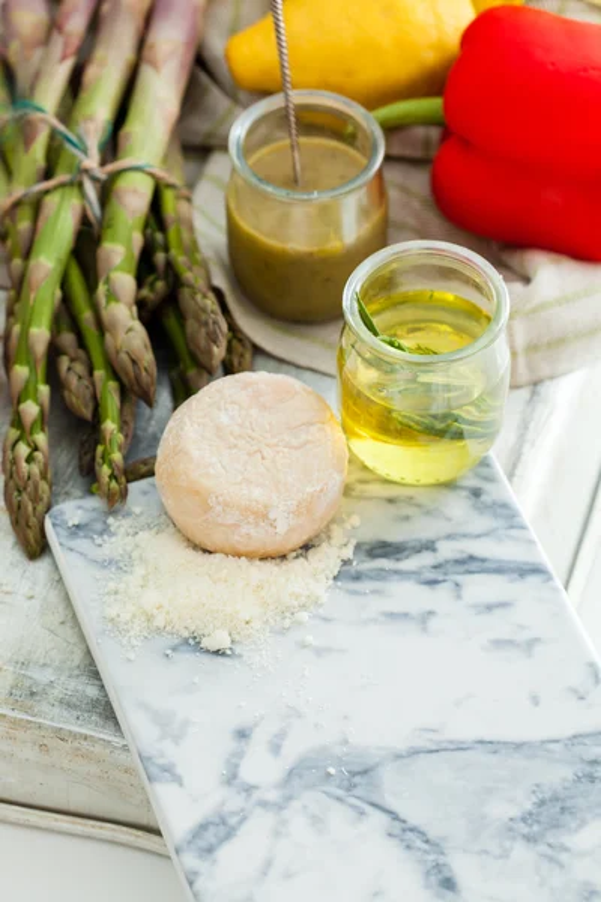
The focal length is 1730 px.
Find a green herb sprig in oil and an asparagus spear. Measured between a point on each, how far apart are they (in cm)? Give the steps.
Green herb sprig in oil: at (388, 337), depth ≈ 63.7 cm
Asparagus spear: at (104, 388), depth ≈ 67.9 cm
Offset in the image plane ≈ 11.1 cm
Depth offset = 67.9 - 63.7 = 4.2 cm
Total distance = sqrt(offset in the image plane^2 + depth offset^2) = sqrt(11.1^2 + 4.2^2) = 11.9 cm
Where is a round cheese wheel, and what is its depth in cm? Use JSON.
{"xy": [253, 465], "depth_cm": 62.0}
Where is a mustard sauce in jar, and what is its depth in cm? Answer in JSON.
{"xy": [311, 212], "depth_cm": 68.5}
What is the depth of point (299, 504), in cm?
61.6
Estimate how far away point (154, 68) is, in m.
0.756
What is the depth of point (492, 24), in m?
0.708
